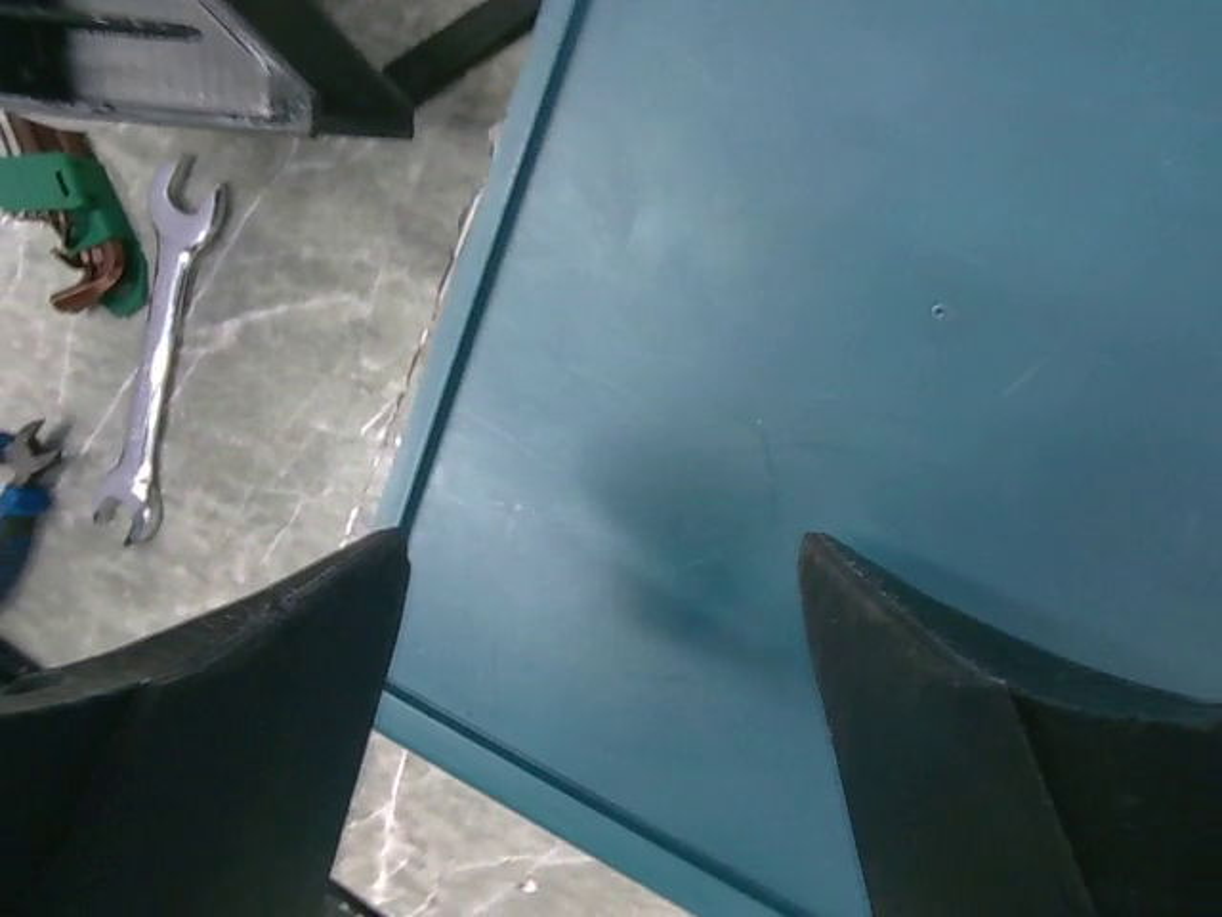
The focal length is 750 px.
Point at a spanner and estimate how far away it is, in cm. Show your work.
Position in the image: (128, 486)
Edges: (127, 544), (184, 210)
Span in the image = √((184 - 127)² + (544 - 210)²) = 339 px
True span ≈ 20.1 cm
Depth = focal length × true span / span in the image = 750 × 20.1 / 339 = 44.5 cm
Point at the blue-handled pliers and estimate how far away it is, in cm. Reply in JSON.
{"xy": [35, 505], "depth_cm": 45.8}
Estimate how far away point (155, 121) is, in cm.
21.1
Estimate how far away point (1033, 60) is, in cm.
15.7
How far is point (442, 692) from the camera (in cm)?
21.3
